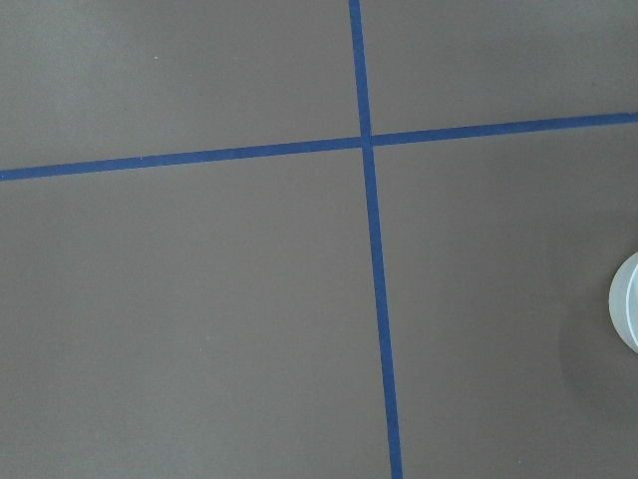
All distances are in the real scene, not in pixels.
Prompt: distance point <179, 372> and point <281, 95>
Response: 26.9 centimeters

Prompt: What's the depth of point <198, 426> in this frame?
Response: 41.7 centimeters

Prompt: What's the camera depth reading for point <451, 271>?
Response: 41.3 centimeters

